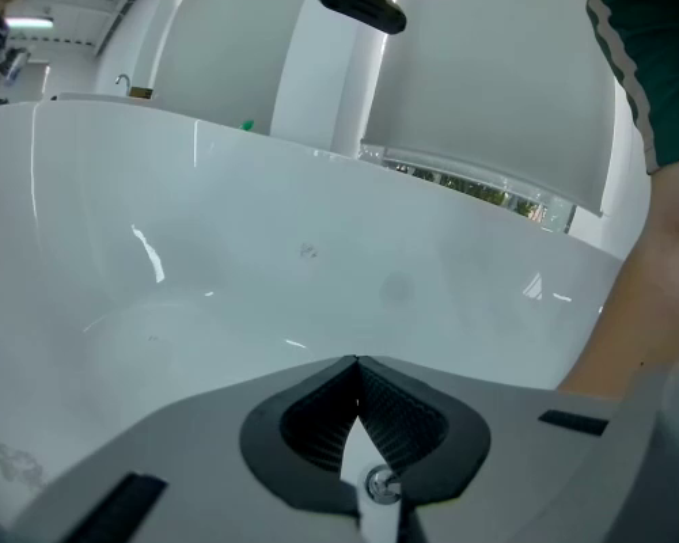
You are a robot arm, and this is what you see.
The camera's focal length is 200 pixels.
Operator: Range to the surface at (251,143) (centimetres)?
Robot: approximately 42.6 centimetres
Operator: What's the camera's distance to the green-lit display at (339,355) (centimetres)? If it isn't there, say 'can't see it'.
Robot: can't see it
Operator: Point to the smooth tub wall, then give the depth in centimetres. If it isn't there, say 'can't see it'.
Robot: (255,265), 47.3 centimetres
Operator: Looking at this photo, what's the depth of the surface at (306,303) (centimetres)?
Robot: approximately 44.9 centimetres
